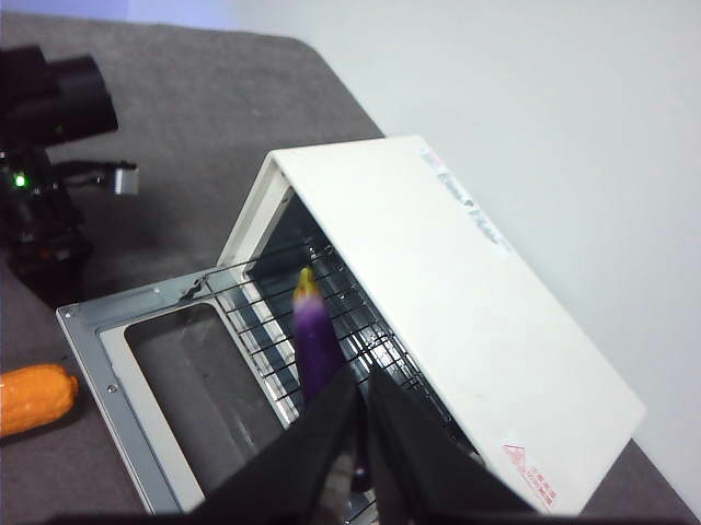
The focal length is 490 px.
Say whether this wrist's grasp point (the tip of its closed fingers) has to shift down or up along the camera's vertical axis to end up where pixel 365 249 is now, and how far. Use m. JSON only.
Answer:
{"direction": "up", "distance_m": 0.039}

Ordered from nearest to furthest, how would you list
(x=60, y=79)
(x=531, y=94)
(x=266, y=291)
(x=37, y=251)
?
(x=60, y=79) → (x=37, y=251) → (x=266, y=291) → (x=531, y=94)

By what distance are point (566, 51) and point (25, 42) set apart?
70.5 cm

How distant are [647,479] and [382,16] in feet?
2.75

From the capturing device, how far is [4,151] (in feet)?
1.02

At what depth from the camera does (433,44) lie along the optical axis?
0.80 m

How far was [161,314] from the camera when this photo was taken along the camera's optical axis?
49.0 centimetres

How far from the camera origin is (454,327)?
1.293ft

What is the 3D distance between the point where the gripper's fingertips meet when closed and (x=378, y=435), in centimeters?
2.9

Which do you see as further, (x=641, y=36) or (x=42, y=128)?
(x=641, y=36)

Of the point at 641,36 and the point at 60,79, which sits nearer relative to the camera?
the point at 60,79

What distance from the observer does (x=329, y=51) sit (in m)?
0.97

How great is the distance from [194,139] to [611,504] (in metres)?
0.73

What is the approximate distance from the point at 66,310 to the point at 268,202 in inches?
8.09

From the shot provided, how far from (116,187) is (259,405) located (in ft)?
0.80

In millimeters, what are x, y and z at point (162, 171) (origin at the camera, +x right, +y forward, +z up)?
(-242, 611, 111)

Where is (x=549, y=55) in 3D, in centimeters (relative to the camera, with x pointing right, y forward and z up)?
(26.2, 68.3, 28.4)

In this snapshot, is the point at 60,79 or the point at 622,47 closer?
the point at 60,79

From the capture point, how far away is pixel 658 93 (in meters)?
0.60

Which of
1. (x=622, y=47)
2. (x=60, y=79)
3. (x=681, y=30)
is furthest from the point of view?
(x=622, y=47)

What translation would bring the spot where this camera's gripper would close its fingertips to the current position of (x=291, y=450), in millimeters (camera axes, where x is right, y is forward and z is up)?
(-12, -43, -1)

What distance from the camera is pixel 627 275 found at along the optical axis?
0.69 metres

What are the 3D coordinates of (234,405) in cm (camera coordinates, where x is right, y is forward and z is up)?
(-12.1, 48.1, -14.1)

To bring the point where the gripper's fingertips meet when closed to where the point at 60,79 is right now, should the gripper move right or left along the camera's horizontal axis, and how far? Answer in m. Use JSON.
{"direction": "left", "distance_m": 0.193}

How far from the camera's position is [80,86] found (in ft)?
1.06

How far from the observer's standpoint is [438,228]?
0.47 meters

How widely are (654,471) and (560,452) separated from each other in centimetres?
48.0
